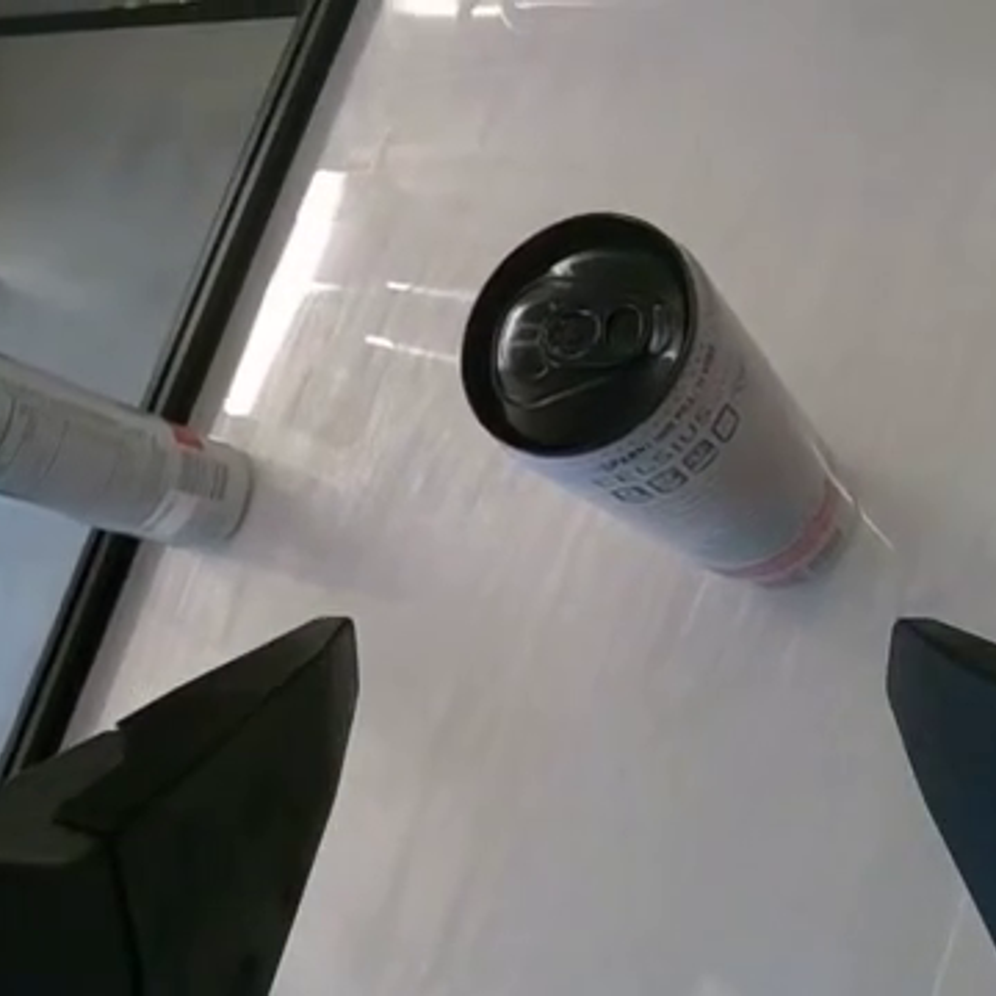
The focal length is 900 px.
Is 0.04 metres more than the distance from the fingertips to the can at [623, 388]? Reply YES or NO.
NO
